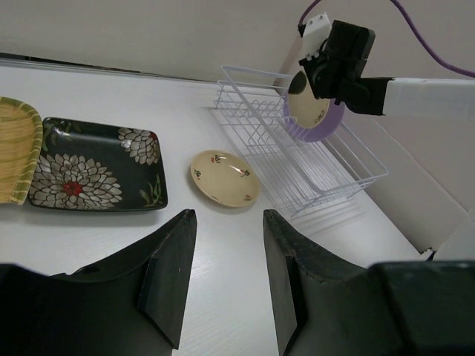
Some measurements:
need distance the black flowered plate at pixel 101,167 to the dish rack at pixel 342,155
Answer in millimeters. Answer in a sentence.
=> The 3D distance between the black flowered plate at pixel 101,167 and the dish rack at pixel 342,155 comes to 714 mm.
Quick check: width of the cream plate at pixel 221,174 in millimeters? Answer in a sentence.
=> The true width of the cream plate at pixel 221,174 is 149 mm.
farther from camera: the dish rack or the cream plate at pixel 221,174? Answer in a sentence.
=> Of the two, the dish rack and the cream plate at pixel 221,174, the farther is the dish rack.
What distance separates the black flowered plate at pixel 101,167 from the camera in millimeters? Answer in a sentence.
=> The scene depth at the black flowered plate at pixel 101,167 is 483 mm.
